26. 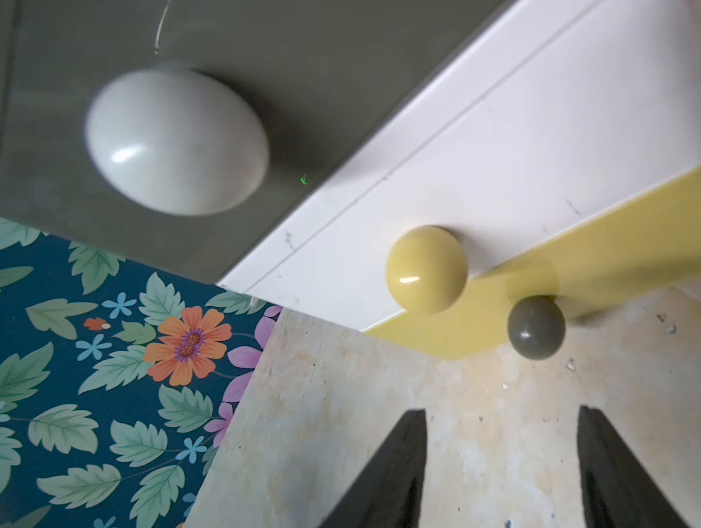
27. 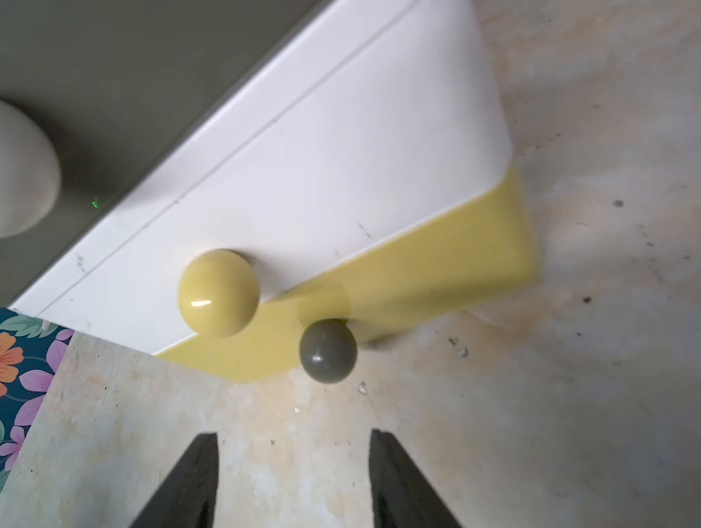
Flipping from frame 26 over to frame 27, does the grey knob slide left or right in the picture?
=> left
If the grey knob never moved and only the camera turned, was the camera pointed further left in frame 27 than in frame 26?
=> no
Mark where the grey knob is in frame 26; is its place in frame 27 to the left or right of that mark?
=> left
